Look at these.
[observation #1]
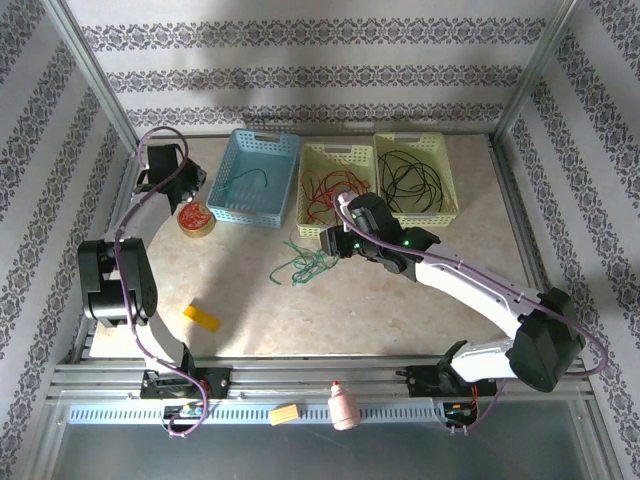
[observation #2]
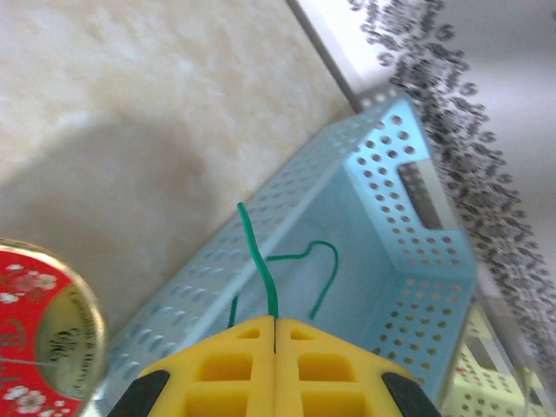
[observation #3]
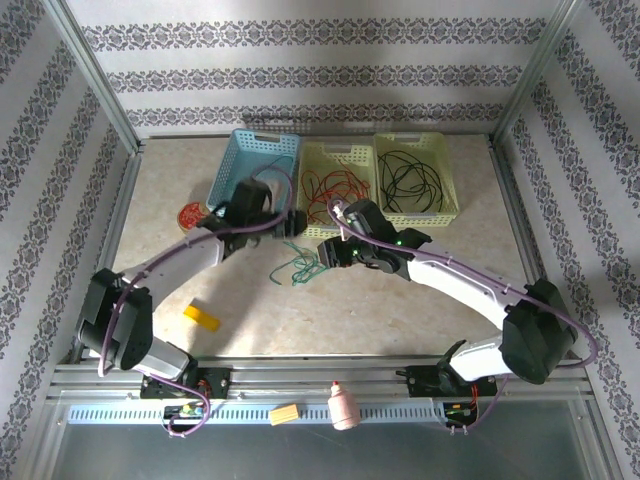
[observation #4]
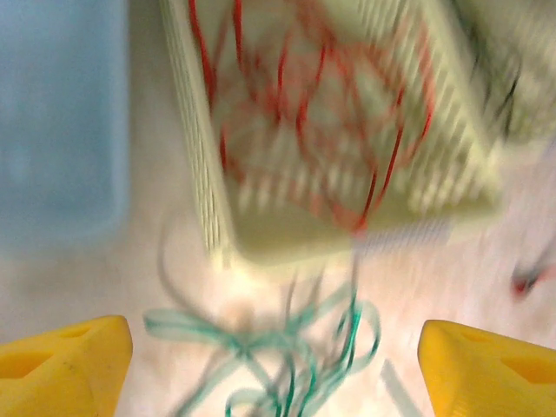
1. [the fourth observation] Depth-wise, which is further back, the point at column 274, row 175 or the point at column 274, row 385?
the point at column 274, row 175
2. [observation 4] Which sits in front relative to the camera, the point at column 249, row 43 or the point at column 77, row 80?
the point at column 77, row 80
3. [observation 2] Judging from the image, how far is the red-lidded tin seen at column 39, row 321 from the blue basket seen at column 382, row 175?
about 11.1 in
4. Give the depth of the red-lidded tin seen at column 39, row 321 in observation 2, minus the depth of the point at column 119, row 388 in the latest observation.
2.1 in
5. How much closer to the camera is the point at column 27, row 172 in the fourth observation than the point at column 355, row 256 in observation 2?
5.7 in
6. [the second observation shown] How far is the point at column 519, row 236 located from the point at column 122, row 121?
about 18.3 in
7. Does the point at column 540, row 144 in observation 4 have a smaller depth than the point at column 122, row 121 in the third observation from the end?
nope
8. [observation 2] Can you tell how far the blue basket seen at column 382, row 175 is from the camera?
about 12.7 in
